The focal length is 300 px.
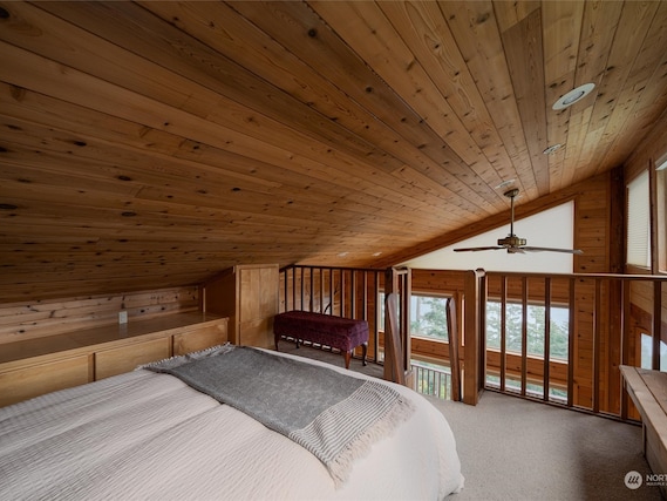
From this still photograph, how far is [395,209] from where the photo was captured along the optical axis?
130 inches

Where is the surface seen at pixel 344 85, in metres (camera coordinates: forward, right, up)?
(1.27, 0.05, 0.70)

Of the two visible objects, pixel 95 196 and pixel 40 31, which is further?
pixel 95 196

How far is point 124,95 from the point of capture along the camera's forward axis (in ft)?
3.57

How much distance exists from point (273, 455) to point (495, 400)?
2.13 metres

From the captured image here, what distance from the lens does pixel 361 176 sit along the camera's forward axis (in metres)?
2.26

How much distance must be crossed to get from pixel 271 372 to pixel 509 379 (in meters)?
5.20

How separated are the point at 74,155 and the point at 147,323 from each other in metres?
2.22

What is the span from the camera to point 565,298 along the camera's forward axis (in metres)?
4.65

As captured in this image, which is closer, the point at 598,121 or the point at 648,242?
the point at 598,121

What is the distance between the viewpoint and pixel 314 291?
5.46m

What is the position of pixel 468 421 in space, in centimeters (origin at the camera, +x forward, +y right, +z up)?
(214, 96, -122)

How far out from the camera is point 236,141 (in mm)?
1495

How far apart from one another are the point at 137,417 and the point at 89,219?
1.17 metres

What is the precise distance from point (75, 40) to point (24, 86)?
26 cm

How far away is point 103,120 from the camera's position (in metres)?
1.16

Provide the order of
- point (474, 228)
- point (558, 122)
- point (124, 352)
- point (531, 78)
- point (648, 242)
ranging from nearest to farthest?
point (531, 78), point (558, 122), point (124, 352), point (648, 242), point (474, 228)

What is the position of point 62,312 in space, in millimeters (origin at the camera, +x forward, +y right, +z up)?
(2674, -2377, -546)

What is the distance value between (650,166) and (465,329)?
2.61 m

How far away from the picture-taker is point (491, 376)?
5356mm

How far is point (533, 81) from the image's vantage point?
149cm

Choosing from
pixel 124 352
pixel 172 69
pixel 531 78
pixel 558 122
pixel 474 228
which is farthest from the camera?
pixel 474 228

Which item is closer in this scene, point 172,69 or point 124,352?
point 172,69
